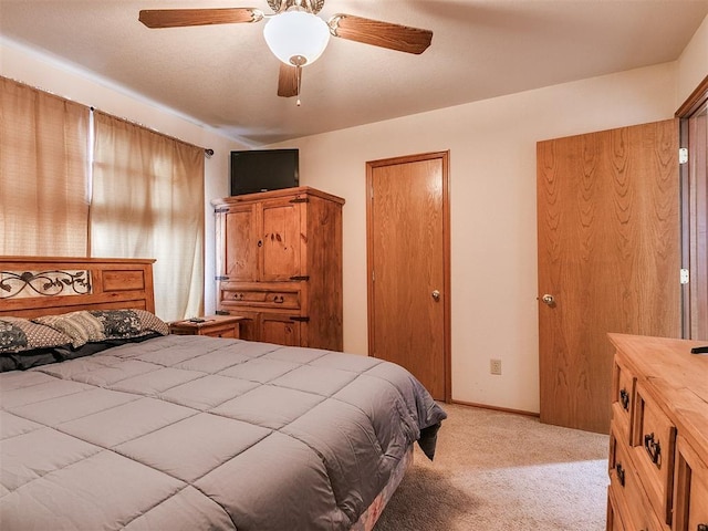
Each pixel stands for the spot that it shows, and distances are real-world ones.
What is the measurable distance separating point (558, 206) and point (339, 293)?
200cm

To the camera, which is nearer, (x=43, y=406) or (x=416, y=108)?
(x=43, y=406)

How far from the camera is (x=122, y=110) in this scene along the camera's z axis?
2.77 metres

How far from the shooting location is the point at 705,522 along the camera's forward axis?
0.62 m

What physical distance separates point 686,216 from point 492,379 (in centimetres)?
172

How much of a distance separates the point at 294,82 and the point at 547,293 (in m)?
2.20

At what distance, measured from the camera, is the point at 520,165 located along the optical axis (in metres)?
2.81

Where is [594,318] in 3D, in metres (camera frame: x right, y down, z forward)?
(1.66, 0.36, 2.42)

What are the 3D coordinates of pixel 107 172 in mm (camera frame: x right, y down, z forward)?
(-1857, -705, 2650)

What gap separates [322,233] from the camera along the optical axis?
324 cm

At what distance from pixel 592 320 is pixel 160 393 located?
2.62 metres

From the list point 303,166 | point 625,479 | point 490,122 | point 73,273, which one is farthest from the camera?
point 303,166

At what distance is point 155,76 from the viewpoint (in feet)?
8.30

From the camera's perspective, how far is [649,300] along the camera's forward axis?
7.47 ft

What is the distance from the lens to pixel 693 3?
1825mm

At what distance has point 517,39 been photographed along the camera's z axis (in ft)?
7.00

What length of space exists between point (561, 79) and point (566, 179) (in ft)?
2.55

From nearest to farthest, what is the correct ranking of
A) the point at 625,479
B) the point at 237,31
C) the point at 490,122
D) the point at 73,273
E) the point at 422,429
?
the point at 625,479 → the point at 422,429 → the point at 237,31 → the point at 73,273 → the point at 490,122

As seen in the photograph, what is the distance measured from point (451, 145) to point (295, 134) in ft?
5.27

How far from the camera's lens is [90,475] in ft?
2.53

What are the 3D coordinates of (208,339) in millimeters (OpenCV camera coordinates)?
(-928, 470, 2242)

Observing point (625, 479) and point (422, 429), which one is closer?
point (625, 479)
